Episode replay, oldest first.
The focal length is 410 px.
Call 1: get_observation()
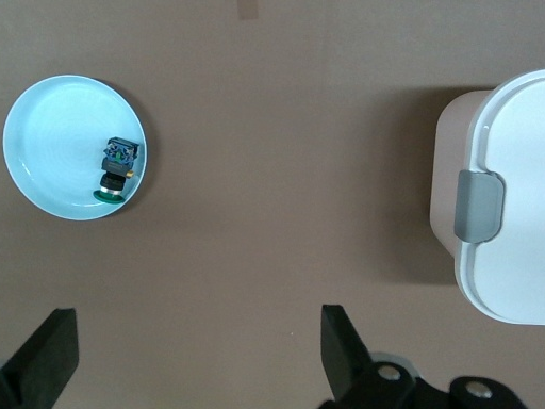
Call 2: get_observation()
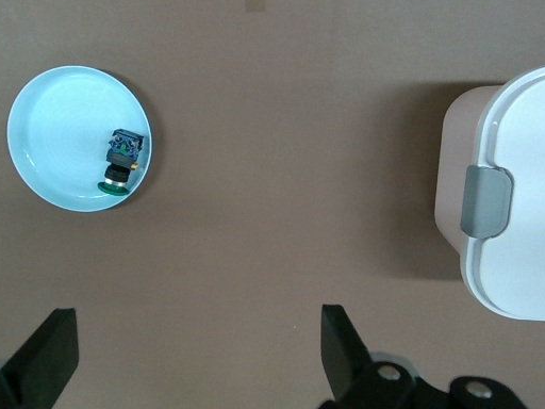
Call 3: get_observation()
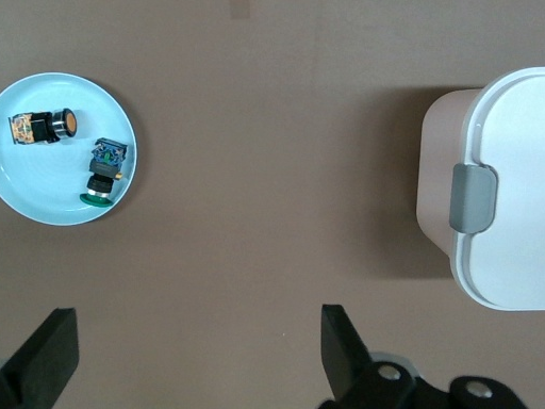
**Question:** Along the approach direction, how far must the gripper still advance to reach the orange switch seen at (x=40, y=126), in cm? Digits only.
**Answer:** 31.7

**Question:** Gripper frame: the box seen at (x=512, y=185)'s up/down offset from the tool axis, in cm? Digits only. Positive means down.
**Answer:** -1.9

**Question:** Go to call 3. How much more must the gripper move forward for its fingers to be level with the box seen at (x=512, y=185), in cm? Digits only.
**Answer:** 20.8

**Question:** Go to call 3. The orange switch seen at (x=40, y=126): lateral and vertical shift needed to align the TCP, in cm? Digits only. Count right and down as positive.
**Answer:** (-20.6, -7.1)

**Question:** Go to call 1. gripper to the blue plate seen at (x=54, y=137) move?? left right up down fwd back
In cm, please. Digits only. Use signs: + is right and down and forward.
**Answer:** (-21.3, -5.6, 37.2)

